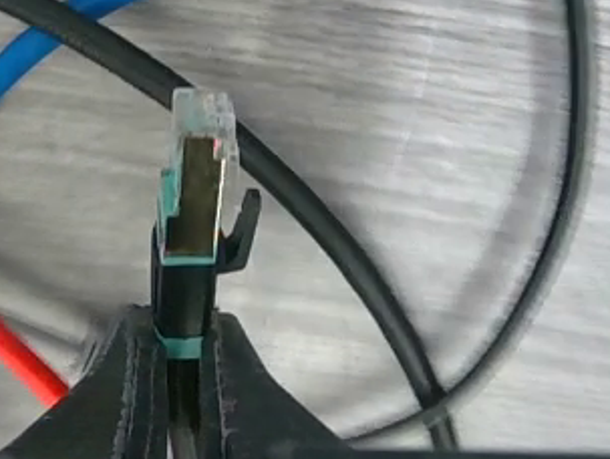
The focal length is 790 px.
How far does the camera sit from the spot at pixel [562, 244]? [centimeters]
About 17.3cm from the camera.

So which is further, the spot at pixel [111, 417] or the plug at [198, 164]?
That's the plug at [198, 164].

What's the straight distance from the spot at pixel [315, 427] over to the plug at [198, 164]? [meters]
They're about 0.041m apart.

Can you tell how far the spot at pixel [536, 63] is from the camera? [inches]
Its depth is about 6.2in.

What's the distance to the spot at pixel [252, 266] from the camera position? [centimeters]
Roughly 17.6cm from the viewpoint.

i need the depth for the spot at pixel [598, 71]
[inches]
6.2in.

